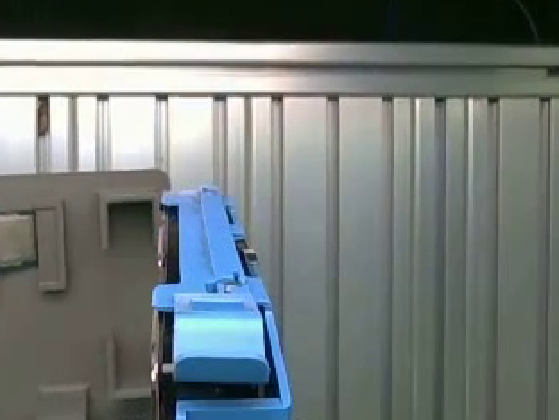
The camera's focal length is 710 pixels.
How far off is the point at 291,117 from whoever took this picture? Approximately 49.2 cm
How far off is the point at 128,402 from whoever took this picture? Approximately 46.5 cm
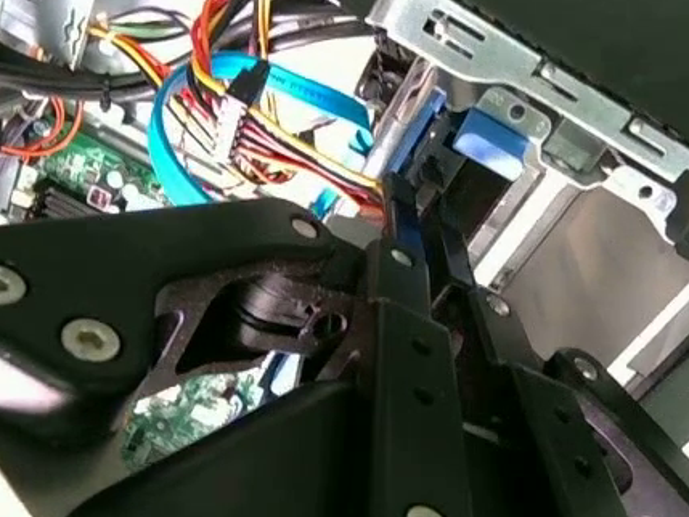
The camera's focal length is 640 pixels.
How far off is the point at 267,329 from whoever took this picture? Approximately 11.1 cm
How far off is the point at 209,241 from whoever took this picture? Approximately 9.6 cm
